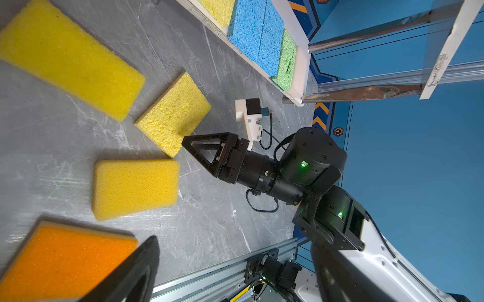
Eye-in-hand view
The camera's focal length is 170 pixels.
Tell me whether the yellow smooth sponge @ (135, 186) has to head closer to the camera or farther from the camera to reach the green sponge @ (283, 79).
Farther

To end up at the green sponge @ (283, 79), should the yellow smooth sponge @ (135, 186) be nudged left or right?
Right

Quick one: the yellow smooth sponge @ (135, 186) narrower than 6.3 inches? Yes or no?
Yes

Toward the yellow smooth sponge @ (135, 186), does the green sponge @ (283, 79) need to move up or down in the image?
Down

